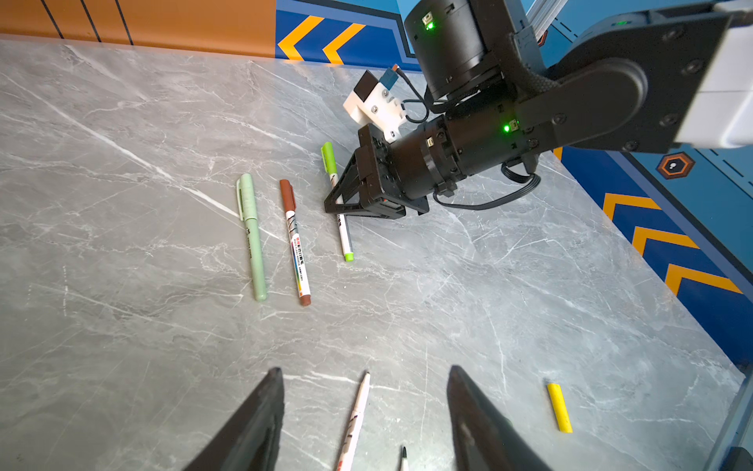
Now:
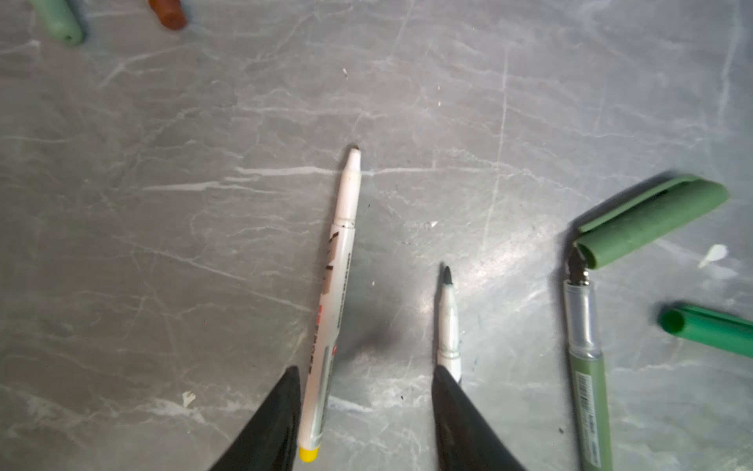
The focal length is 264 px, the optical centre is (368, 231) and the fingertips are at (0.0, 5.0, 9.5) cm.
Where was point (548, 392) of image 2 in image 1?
out of view
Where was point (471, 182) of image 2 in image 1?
[414, 400]
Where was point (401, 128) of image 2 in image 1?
[386, 367]
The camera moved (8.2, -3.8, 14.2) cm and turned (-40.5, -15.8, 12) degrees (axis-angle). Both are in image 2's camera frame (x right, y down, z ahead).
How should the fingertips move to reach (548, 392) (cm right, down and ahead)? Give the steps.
Match in image 1: out of view, so can't triangulate
Depth by eye ≈ 12.5 cm
Right of the camera ≈ 8.5 cm
Down from the camera ≈ 7.2 cm
From the fingertips = (right, down, depth) − fingertips = (8.5, 7.2, 12.5) − (0.0, 5.0, 9.5) = (8.5, 2.2, 3.0) cm
Would the fingertips close on that exact spot? no
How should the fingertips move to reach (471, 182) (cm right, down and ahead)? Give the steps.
Match in image 1: (414, 400)
Lens distortion: small
With the camera's turn undone = (414, 400) rotated by (40.5, 15.8, -12) degrees = (498, 180)
Disparity in x = 498 − 471 = 27 px
Pixels from centre = 498 − 368 = 130 px
Depth = (focal length × move right − pixels from centre × move ahead) / disparity = (264 × 8.2 − 130 × 14.2) / 27 = (2164.8 − 1846) / 27 = 318.8 / 27 = 11.8 cm
Right of the camera = (x − centre x) × depth / focal length = (471 − 368) × 11.8 / 264 = 4.6 cm
Down from the camera = (y − centre y) × depth / focal length = (182 − 231) × 11.8 / 264 = -2.2 cm
From the fingertips = (right, down, depth) − fingertips = (4.6, -2.2, 11.8) − (0.0, 5.0, 9.5) = (4.6, -7.2, 2.3) cm
Would the fingertips close on that exact spot? no
